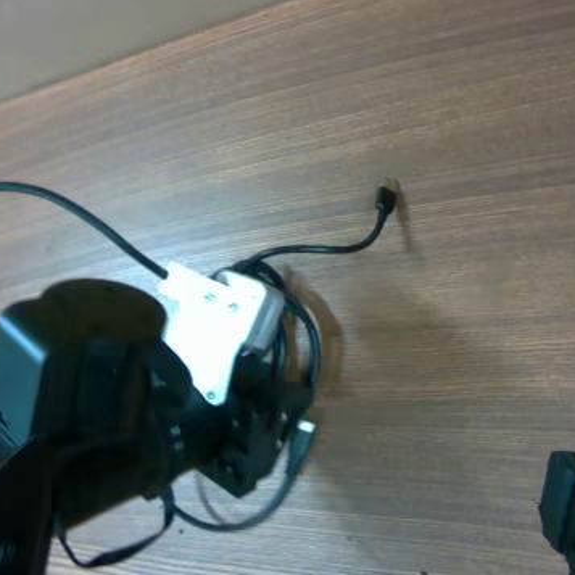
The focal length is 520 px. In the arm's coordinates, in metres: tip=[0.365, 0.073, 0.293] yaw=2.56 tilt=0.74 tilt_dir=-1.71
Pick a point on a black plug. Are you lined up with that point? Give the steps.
Black plug: at (385, 195)
Where the gripper would land if lowered straight down: (459, 424)
Offset right in the image ≈ -0.047 m
Offset up in the image ≈ 0.177 m
Image right, in the arm's axes = (cos(yaw), sin(yaw)) = (cos(2.56), sin(2.56)) = (-0.836, 0.549)
Image up, in the arm's axes = (-sin(yaw), cos(yaw)) = (-0.549, -0.836)
Move = offset right * image right + offset up * image up = -0.047 * (-0.836, 0.549) + 0.177 * (-0.549, -0.836) = (-0.058, -0.174) m
New position = tip + move = (0.365, 0.073) + (-0.058, -0.174) = (0.307, -0.101) m
Distance to move = sqrt((-0.058)^2 + (-0.174)^2) = 0.183 m
Lined up (within 0.02 m)? 0.183 >= 0.02, so no
